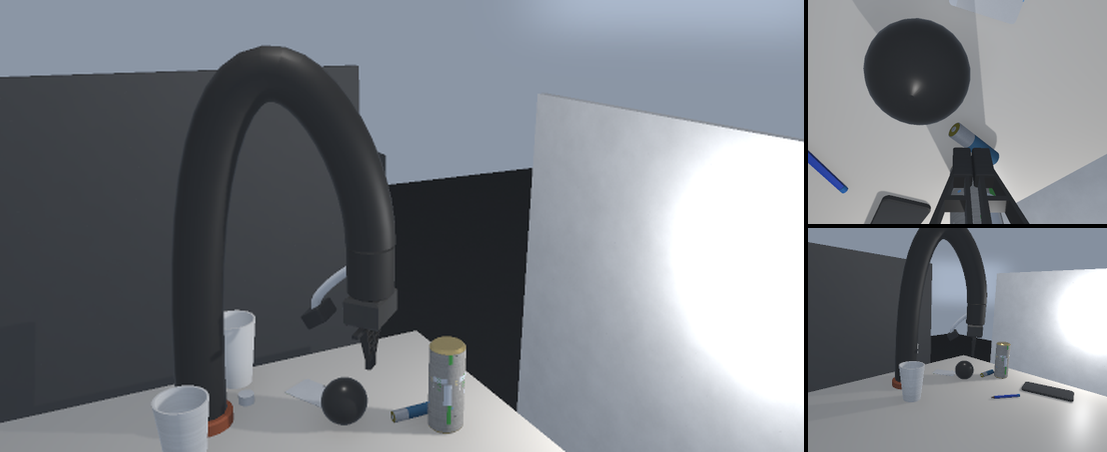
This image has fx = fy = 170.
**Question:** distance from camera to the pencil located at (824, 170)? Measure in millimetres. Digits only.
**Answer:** 204

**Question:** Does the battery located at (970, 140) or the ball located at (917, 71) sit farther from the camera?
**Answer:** battery

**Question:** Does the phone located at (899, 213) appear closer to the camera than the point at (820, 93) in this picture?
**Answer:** no

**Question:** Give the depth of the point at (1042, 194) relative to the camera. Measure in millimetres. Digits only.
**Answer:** 504

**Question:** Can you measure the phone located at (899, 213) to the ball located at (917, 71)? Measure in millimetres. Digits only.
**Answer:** 260

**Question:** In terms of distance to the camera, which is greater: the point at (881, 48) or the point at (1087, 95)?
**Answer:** point at (1087, 95)

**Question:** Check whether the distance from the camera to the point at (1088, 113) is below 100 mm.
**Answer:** no

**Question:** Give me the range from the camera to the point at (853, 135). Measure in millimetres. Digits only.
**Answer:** 185

